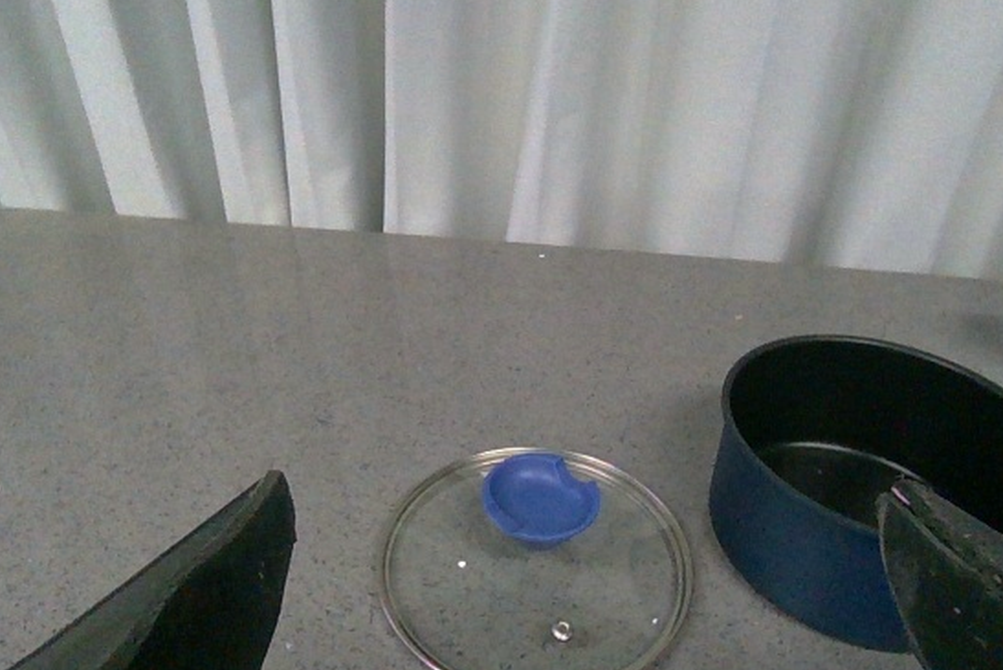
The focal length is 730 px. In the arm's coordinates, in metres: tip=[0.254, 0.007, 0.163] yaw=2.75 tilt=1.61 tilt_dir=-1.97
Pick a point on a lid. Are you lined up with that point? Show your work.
Lid: pixel (516, 612)
Spot straight below the gripper: below the image
Error right in the image ≈ 0.002 m
Error up in the image ≈ 0.188 m
Image right, in the arm's axes = (cos(yaw), sin(yaw)) = (cos(2.75), sin(2.75)) = (-0.924, 0.382)
Image up, in the arm's axes = (-sin(yaw), cos(yaw)) = (-0.382, -0.924)
Move = error right × image right + error up × image up = 0.002 × (-0.924, 0.382) + 0.188 × (-0.382, -0.924) = (-0.074, -0.173) m
Target = tip + move = (0.254, 0.007) + (-0.074, -0.173) = (0.180, -0.166) m
Distance to move = √((-0.074)² + (-0.173)²) = 0.188 m
Lined up (within 0.02 m)? 0.188 ≥ 0.02, so no
